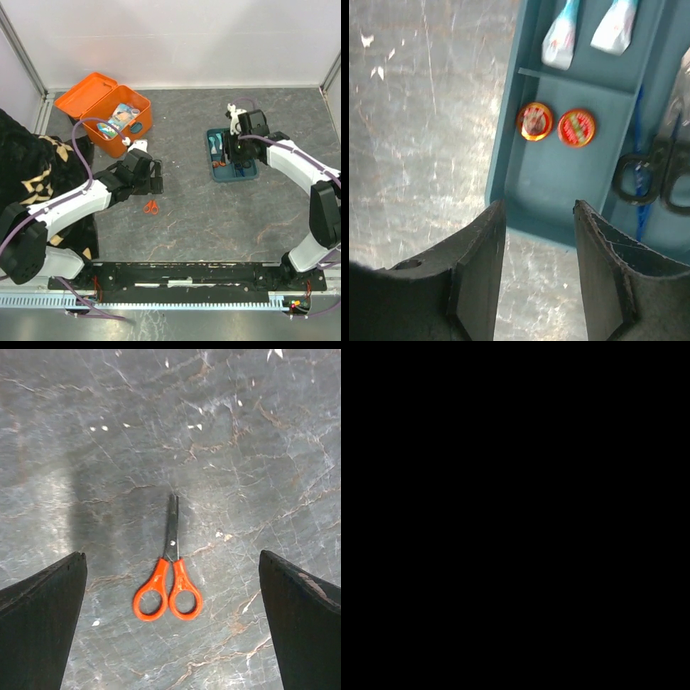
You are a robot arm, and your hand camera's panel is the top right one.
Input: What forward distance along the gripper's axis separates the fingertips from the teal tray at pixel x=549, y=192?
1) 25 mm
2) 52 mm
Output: 2) 52 mm
